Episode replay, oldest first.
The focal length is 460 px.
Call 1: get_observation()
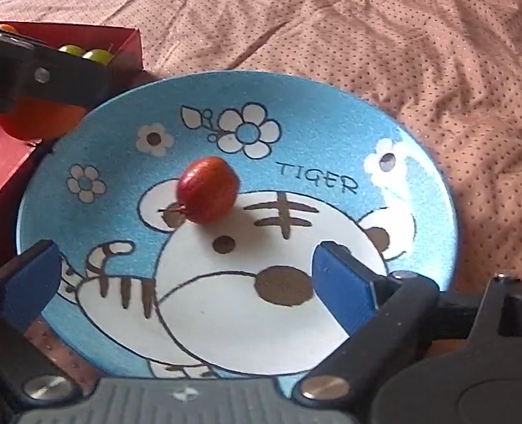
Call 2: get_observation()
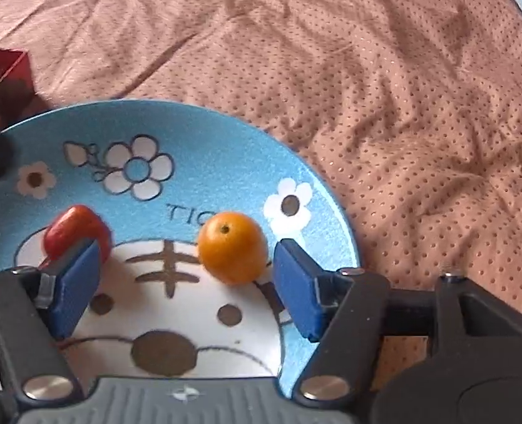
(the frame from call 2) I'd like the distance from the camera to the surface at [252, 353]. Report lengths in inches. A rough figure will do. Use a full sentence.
The range from the camera to the surface at [252, 353] is 7 in.
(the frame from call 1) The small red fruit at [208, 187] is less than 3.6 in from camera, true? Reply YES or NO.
NO
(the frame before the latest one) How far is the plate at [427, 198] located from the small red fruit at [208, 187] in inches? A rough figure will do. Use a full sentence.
The real-world distance between the plate at [427, 198] and the small red fruit at [208, 187] is approximately 4 in.
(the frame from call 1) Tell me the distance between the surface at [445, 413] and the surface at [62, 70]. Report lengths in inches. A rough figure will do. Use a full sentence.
In the real scene, the surface at [445, 413] and the surface at [62, 70] are separated by 6 in, point to point.
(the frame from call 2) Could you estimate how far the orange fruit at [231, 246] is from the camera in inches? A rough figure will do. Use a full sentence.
The camera is separated from the orange fruit at [231, 246] by 7 in.
